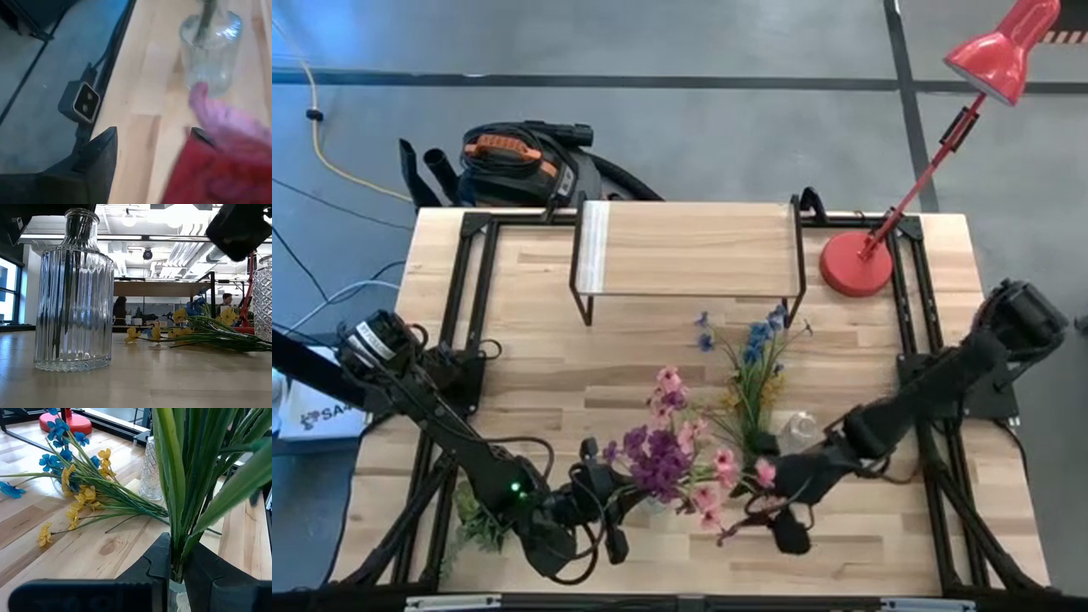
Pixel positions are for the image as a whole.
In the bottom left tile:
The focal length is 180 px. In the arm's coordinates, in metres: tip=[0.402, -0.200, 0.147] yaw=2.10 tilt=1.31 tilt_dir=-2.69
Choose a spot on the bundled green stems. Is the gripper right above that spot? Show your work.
Bundled green stems: at (176, 530)
Where the gripper would land: (177, 543)
Offset right in the image ≈ -0.007 m
Offset up in the image ≈ -0.008 m, after correcting for the viewing angle (in raw pixels, the point is above the landing spot)
Image right, in the arm's axes = (cos(yaw), sin(yaw)) = (cos(2.10), sin(2.10)) = (-0.505, 0.863)
Image up, in the arm's axes = (-sin(yaw), cos(yaw)) = (-0.863, -0.505)
Move = offset right · image right + offset up · image up = -0.007 · (-0.505, 0.863) + (-0.008) · (-0.863, -0.505) = (0.010, -0.002) m
Target = tip + move = (0.402, -0.200) + (0.010, -0.002) = (0.412, -0.202) m
Length of the move = √(0.010² + (-0.002)²) = 0.010 m
Lined up (within 0.02 m)? 0.010 < 0.02, so yes
